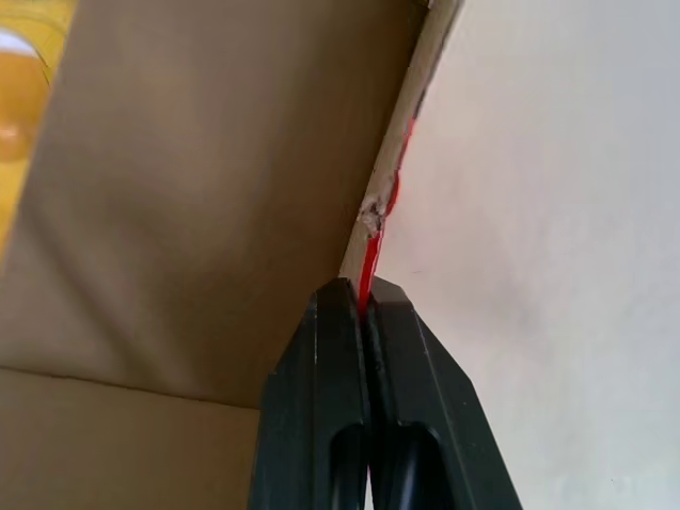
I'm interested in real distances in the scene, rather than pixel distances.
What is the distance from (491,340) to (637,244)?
0.152 ft

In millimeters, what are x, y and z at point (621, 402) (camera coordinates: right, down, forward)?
(77, 40, 115)

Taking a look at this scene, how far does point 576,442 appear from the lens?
0.117m

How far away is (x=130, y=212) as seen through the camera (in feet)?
0.421

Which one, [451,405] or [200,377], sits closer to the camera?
[451,405]

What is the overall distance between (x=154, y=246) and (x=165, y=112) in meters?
0.041

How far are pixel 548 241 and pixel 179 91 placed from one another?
0.113m

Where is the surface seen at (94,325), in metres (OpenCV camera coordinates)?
(-0.081, 0.024, 0.137)

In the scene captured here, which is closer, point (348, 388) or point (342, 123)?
point (348, 388)

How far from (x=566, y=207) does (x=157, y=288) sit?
12.5 centimetres

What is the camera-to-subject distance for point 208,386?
144mm

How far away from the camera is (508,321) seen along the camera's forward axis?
0.120 m

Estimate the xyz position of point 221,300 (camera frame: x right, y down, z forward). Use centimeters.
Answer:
(-3.9, 1.5, 13.7)

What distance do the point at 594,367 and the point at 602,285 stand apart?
2.3 cm

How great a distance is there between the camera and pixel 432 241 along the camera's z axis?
12.4 centimetres

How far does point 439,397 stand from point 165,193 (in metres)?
0.102

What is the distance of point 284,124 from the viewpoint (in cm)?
12.8

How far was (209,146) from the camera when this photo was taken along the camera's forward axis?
12.6 centimetres

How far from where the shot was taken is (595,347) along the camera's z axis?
0.116 m

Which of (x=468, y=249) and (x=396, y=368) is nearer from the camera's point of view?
(x=396, y=368)

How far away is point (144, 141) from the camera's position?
0.405ft
